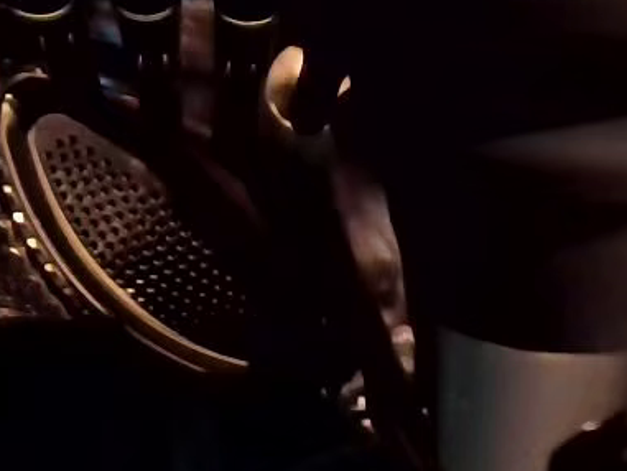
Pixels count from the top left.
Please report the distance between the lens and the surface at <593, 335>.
The image puts the surface at <593, 335> at a depth of 7.9 cm.
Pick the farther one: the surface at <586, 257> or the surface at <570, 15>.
Checking the surface at <586, 257> against the surface at <570, 15>, the farther from the camera turns out to be the surface at <586, 257>.
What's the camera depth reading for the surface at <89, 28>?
The depth of the surface at <89, 28> is 9.4 cm.
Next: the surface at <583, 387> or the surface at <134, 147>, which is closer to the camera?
Looking at the surface at <583, 387> and the surface at <134, 147>, the camera sits closer to the surface at <583, 387>.
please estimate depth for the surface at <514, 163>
Looking through the camera, the surface at <514, 163> is about 6.5 cm away.
